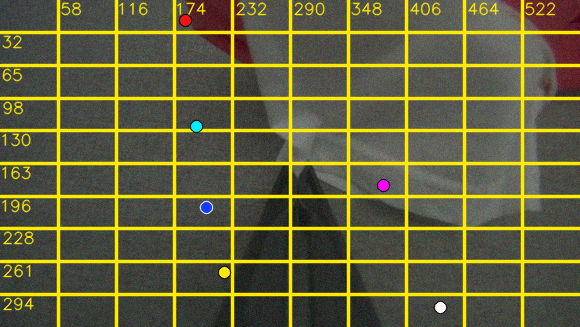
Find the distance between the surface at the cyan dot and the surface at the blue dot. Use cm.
4 centimeters

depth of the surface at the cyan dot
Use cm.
10 centimeters

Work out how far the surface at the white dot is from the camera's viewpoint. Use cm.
8 centimeters

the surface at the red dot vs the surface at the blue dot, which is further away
the surface at the red dot

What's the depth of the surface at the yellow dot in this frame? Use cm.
8 centimeters

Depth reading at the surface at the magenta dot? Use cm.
9 centimeters

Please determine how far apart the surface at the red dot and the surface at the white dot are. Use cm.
19 centimeters

